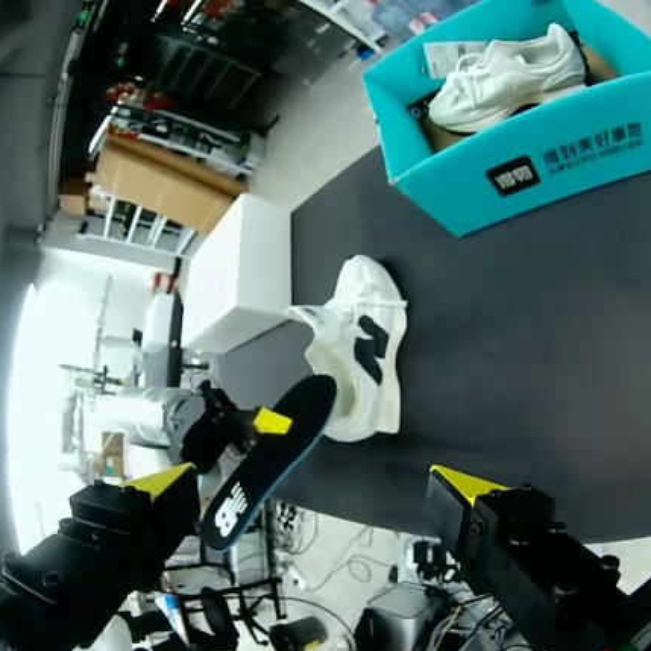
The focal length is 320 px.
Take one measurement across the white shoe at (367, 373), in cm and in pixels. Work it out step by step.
Actual span ≈ 24.5 cm
Opposite edges: (337, 281), (386, 431)
Span in the image = √((386 − 337)² + (431 − 281)²) = 158 px
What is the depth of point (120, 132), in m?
2.24
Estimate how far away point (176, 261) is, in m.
5.00
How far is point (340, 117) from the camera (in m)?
2.04
